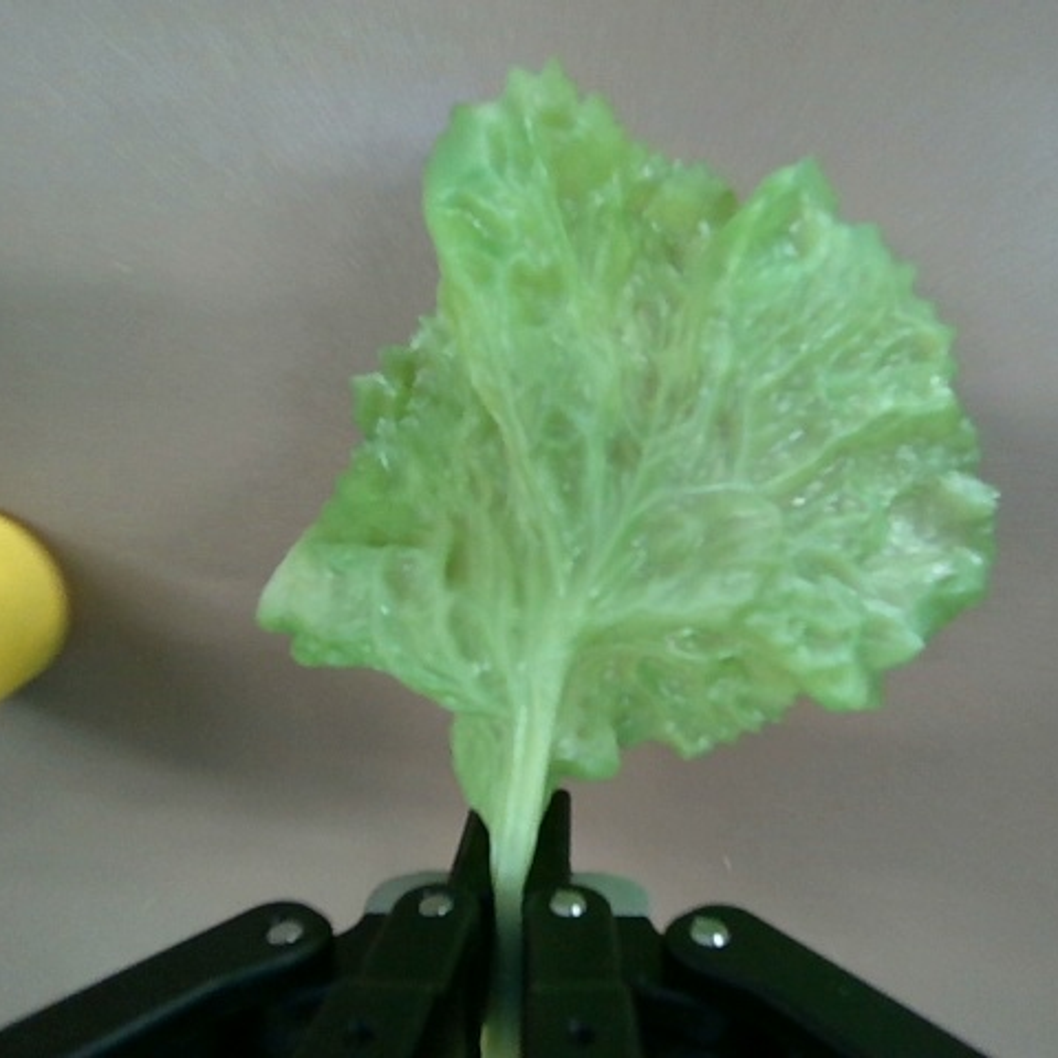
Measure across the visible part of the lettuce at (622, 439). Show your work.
Physical span ~ 11.9 cm
Edge pixels: (319, 665), (883, 245)
Apparent span = sqrt((883 - 319)**2 + (665 - 245)**2) = 703 px
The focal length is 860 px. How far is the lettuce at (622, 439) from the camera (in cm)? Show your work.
Depth = focal length * physical span / apparent span = 860 * 11.9 / 703 = 14.6 cm
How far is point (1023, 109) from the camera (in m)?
0.16
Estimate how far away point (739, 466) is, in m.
0.14
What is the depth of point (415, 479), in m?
0.14
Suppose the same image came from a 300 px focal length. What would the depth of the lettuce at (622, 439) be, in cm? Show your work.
Depth = focal length * physical span / apparent span = 300 * 11.9 / 703 = 5.1 cm
